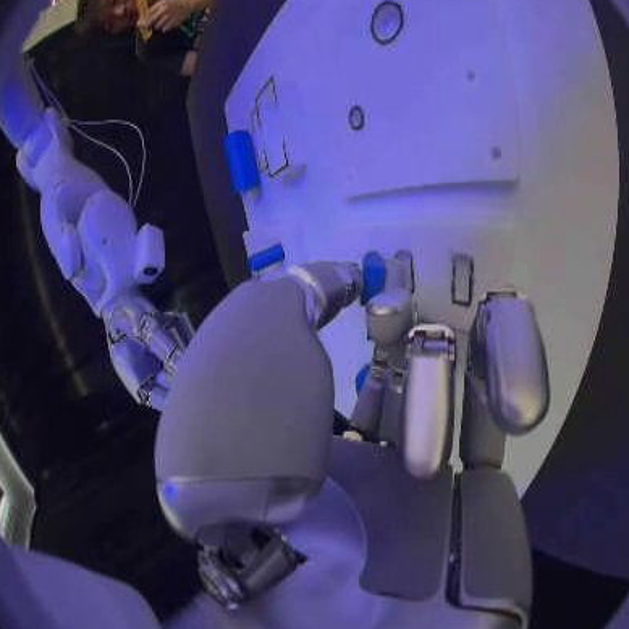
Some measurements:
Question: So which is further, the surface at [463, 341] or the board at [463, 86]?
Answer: The surface at [463, 341].

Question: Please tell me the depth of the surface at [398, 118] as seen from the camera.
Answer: 9.1cm.

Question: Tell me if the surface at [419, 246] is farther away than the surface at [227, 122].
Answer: No.

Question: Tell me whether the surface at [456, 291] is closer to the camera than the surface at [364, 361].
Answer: Yes.

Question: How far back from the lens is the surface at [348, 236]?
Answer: 15.0cm.

